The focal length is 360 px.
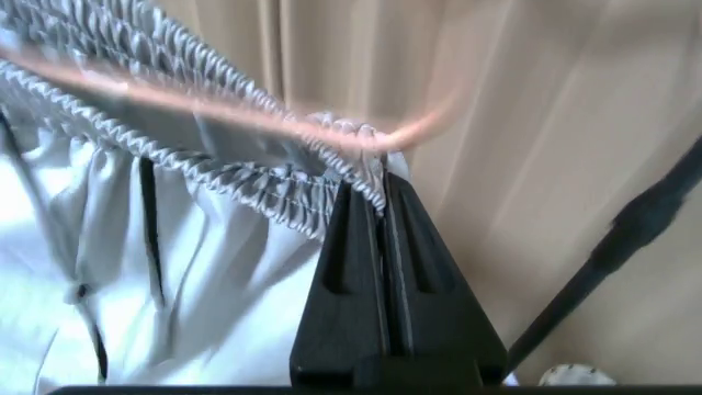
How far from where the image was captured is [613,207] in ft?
1.809

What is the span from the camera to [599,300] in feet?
2.288

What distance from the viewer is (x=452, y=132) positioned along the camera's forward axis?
0.625 meters

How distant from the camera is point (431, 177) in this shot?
0.712 metres
